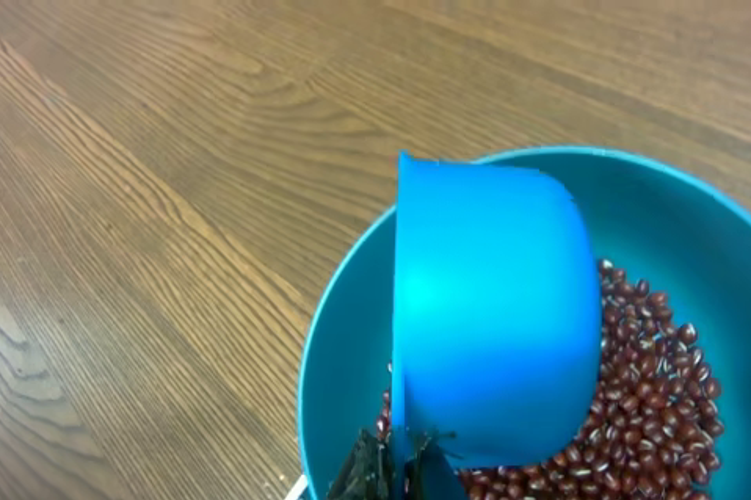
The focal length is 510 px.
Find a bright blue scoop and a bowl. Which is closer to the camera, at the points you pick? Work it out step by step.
Bright blue scoop: at (496, 278), depth ≈ 10.6 cm
Bowl: at (670, 228), depth ≈ 18.5 cm
Depths: 10.6 < 18.5
Closer to the camera: bright blue scoop
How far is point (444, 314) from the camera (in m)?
0.10
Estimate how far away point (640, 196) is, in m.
0.18
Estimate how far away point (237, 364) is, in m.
0.32
